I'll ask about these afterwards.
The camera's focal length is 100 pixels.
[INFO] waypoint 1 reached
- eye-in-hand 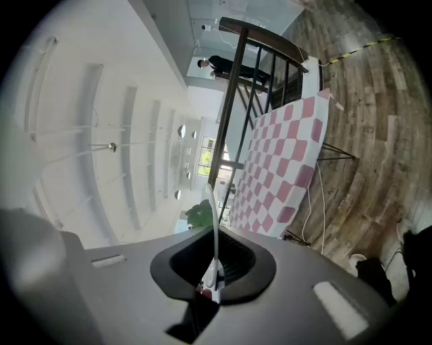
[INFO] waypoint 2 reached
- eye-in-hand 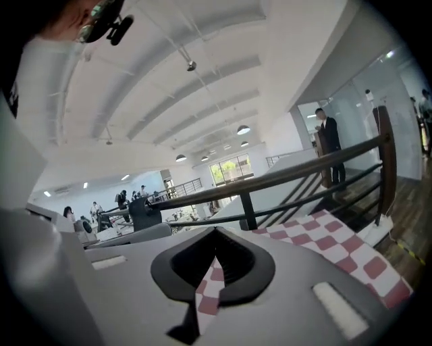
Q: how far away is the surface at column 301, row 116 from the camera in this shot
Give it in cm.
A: around 228 cm
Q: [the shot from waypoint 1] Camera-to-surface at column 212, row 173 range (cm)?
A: around 100 cm
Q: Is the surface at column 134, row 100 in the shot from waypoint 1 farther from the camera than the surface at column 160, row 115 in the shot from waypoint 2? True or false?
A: false
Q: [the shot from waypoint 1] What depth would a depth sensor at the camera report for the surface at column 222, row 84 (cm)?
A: around 266 cm
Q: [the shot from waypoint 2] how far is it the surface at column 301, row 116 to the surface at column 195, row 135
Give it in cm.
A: around 451 cm
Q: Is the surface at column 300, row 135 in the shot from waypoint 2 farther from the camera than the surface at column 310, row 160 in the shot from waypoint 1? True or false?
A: true
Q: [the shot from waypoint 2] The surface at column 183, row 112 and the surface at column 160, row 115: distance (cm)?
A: around 85 cm
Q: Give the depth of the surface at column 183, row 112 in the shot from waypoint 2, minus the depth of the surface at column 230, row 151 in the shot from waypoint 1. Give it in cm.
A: 102 cm
